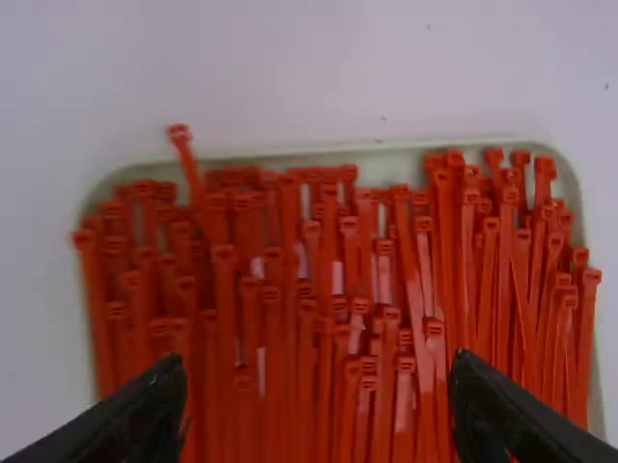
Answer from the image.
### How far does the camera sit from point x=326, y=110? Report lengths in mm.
Estimated at 202 millimetres.

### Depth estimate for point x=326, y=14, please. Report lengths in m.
That's 0.205 metres.

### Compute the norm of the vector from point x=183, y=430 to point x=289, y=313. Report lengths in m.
About 0.071 metres, straight-line.

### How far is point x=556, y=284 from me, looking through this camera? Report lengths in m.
Its depth is about 0.201 metres.

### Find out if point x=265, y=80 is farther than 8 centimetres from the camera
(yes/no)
yes

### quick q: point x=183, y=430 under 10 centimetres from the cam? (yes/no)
no

